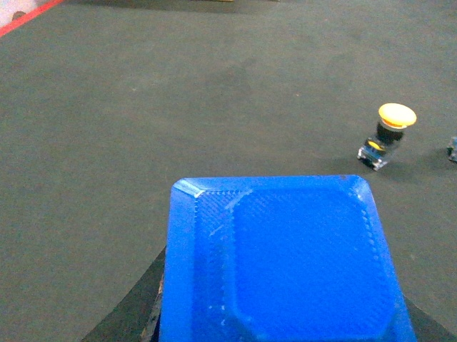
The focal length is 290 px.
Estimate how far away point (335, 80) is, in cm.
55.8
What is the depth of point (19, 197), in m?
0.334
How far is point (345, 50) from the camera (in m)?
0.663
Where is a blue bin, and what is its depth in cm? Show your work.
Pixel: (276, 259)
Opposite edges: (166, 258), (390, 258)
Size in the image = 390 - 166 = 224 px
Physical size ≈ 4.7 cm
Depth = focal length · physical size / size in the image = 290 · 4.7 / 224 = 6.1 cm
